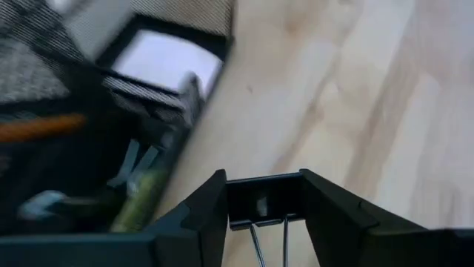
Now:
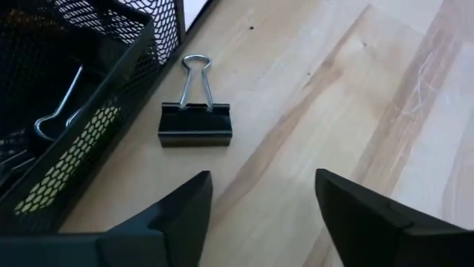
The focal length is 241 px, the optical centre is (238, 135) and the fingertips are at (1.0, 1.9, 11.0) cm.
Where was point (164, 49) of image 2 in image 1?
[191, 118]
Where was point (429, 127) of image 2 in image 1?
[396, 148]
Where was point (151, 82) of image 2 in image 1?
[181, 145]
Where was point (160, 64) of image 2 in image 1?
[188, 128]
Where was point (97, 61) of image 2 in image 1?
[143, 135]
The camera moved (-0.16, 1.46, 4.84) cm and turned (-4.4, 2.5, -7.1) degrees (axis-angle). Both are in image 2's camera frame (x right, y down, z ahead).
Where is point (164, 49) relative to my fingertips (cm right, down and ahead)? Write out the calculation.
Match in image 1: (191, 118)
Lens distortion: small
Corrected for the turn = (191, 118) rotated by (4.4, -2.5, 7.1) degrees = (183, 93)
Shift in y = 93 - 49 = 44 px
Pixels from centre = 93 - 135 = -42 px
Depth = (focal length · move down - pixels from centre · move ahead) / shift = (241 · 1.46 - (-42) · 4.84) / 44 = (351.86 - (-203.28)) / 44 = 555.14 / 44 = 12.6 cm
Right of the camera = (x - centre x) · depth / focal length = (164 - 238) · 12.6 / 241 = -3.9 cm
Down from the camera = (y - centre y) · depth / focal length = (49 - 135) · 12.6 / 241 = -4.5 cm
Offset = (right, down, depth) - fingertips = (-3.9, -4.5, 12.6) - (1.0, 1.9, 11.0) = (-4.9, -6.4, 1.6) cm
Would the fingertips close on that exact spot? no
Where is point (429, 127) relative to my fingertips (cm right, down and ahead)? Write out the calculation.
Match in image 1: (396, 148)
Lens distortion: small
Corrected for the turn = (396, 148) rotated by (4.4, -2.5, 7.1) degrees = (379, 148)
Shift in x = 379 - 429 = -50 px
Pixels from centre = 379 - 238 = 141 px
Depth = (focal length · move right - pixels from centre · move ahead) / shift = (241 · (-0.16) - 141 · 4.84) / (-50) = (-38.56 - 682.44) / (-50) = -721 / (-50) = 14.4 cm
Right of the camera ≈ 11.6 cm
Down from the camera ≈ -0.5 cm
Offset = (right, down, depth) - fingertips = (11.6, -0.5, 14.4) - (1.0, 1.9, 11.0) = (10.6, -2.4, 3.4) cm
Would the fingertips close on that exact spot? no
